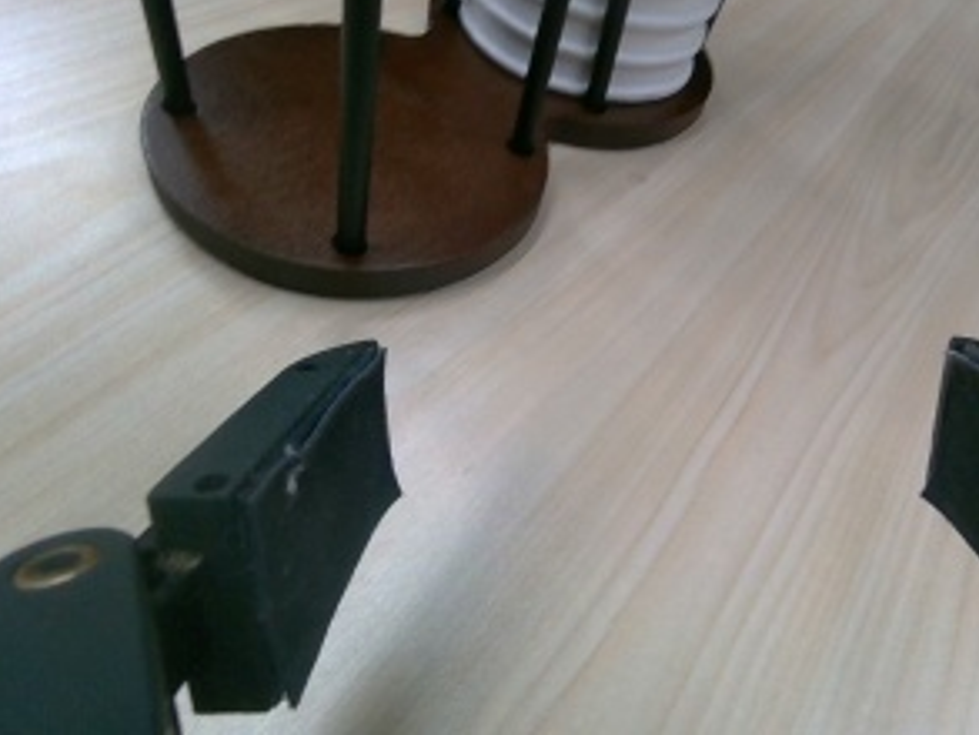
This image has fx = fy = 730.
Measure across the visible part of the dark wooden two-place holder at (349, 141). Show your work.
Physical span: about 16.9 cm
Edges: (145, 115), (696, 115)
Span in the image = 696 - 145 = 551 px
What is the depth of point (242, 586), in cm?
6.6
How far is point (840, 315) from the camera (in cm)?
22.7
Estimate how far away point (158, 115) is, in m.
0.187
